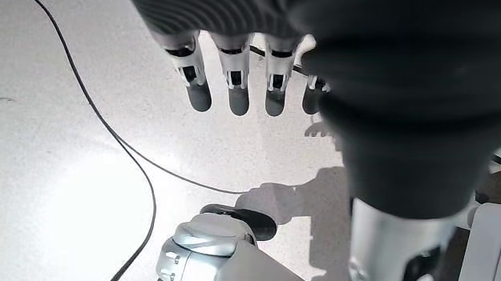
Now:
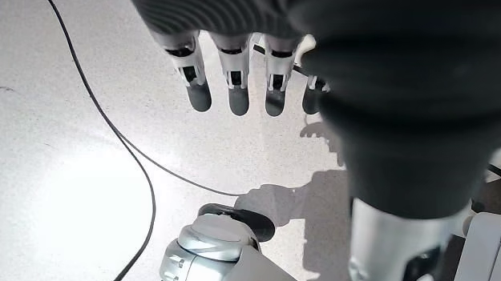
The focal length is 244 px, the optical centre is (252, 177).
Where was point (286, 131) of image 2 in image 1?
[285, 130]
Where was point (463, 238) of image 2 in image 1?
[468, 230]
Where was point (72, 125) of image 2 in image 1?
[73, 132]
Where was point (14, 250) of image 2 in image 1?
[20, 256]
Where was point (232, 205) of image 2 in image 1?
[233, 205]
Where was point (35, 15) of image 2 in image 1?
[34, 26]
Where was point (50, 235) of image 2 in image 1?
[55, 241]
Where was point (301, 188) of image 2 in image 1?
[301, 186]
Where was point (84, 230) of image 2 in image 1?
[88, 235]
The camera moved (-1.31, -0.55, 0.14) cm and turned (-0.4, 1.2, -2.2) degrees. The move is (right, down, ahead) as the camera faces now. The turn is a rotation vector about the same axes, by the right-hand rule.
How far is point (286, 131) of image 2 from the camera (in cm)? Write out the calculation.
Same point in image 1: (285, 130)
Lens distortion: small
Without the rotation = (285, 130) rotated by (0.4, -1.2, 2.2) degrees = (282, 130)
Parallax in x = 282 − 286 = -4 px, too small to triangulate
Estimated depth ≈ 62.8 cm
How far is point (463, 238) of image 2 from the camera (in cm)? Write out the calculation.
Same point in image 1: (468, 230)
Lens distortion: small
Without the rotation = (468, 230) rotated by (0.4, -1.2, 2.2) degrees = (457, 235)
Parallax in x = 457 − 463 = -6 px, too small to triangulate
Estimated depth ≈ 63.2 cm
